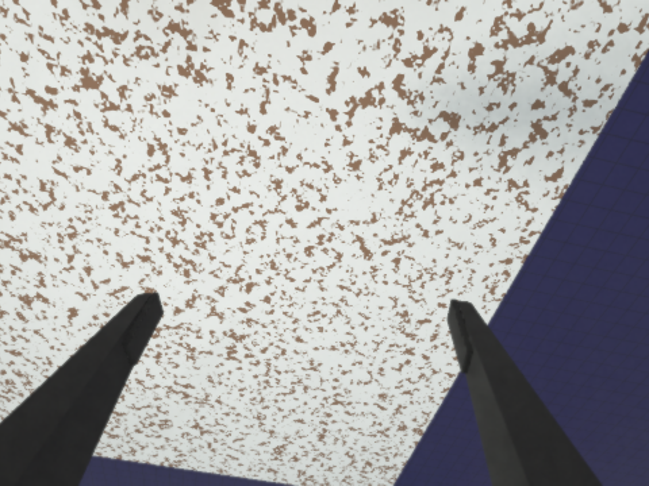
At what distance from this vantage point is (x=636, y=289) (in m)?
1.206

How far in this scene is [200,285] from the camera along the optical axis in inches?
15.97

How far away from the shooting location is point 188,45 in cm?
28.6

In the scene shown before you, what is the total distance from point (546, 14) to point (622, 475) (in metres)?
2.195

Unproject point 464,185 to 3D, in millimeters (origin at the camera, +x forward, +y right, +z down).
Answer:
(328, 109, -44)

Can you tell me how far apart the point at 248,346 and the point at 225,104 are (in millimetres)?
250

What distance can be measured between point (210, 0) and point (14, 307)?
361mm

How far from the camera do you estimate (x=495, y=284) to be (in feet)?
1.247

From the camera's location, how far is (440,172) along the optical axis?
1.059ft

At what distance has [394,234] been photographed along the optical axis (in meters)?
0.358

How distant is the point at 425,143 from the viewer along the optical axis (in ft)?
1.021

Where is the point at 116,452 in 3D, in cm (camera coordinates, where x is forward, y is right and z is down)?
(58.8, -27.7, 28.2)

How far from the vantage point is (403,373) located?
458 millimetres

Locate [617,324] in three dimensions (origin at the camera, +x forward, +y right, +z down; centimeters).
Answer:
(128.8, 90.5, 25.3)

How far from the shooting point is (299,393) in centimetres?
48.9

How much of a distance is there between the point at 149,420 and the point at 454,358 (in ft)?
1.240
